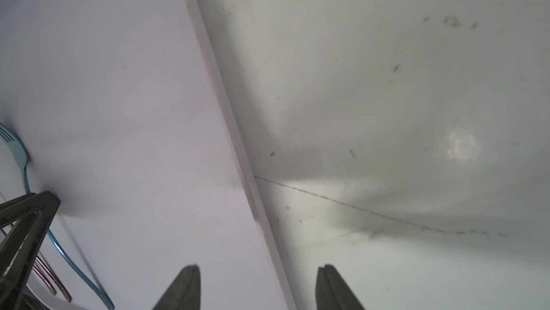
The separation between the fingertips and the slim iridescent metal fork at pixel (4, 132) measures 227 mm.
